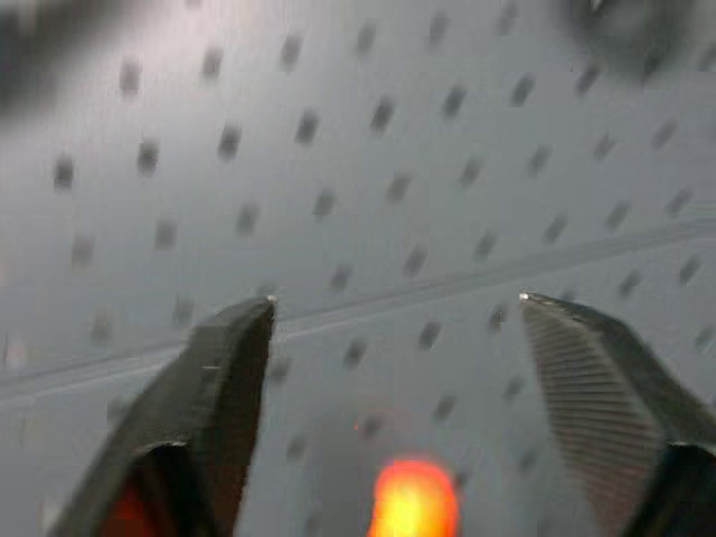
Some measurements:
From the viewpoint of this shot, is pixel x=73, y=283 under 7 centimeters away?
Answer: Nope
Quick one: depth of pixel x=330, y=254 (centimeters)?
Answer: The camera is 15 centimeters from pixel x=330, y=254.
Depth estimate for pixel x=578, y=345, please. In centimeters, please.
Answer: That's 8 centimeters.
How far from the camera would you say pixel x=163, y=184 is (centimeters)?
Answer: Somewhere near 15 centimeters.
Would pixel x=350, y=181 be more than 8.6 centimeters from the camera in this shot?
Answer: Yep
